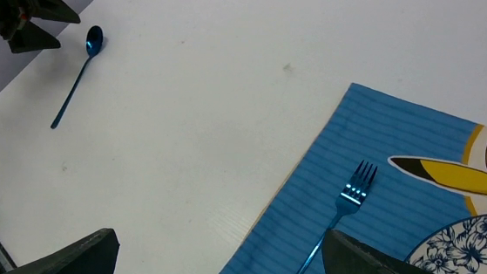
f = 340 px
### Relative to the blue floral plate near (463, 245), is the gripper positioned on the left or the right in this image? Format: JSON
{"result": "left"}

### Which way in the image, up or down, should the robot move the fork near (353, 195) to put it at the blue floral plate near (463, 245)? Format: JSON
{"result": "down"}

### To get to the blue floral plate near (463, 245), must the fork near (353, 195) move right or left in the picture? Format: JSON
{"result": "right"}

